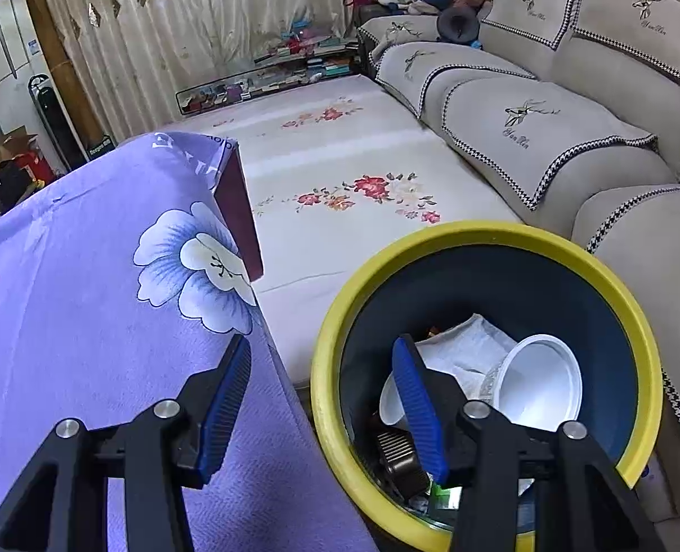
Camera distance of the point at (526, 110)? Reply in plain English.
=> In camera coordinates, the point at (526, 110) has a depth of 80.0 centimeters.
Distance from camera: which is greater, the point at (373, 197) or the point at (563, 218)? Reply in plain English.
=> Of the point at (373, 197) and the point at (563, 218), the one with the larger depth is the point at (373, 197).
Estimate how far from the lens the point at (328, 7) is. Reply in plain English.
=> In this image, the depth of the point at (328, 7) is roughly 199.7 centimeters.
Distance of the point at (98, 245) from the lens? Reply in plain English.
=> Looking through the camera, the point at (98, 245) is about 22.2 centimeters away.
Range to the point at (276, 171)? Reply in plain English.
=> The point at (276, 171) sits 127.8 centimeters from the camera.
Let me know the depth of the point at (163, 112). Reply in plain English.
=> As far as I can tell, the point at (163, 112) is 219.5 centimeters from the camera.
Taking depth into account, what's the distance between the point at (98, 245) and the point at (563, 218)? Reply in plain English.
=> The point at (98, 245) and the point at (563, 218) are 86.4 centimeters apart.
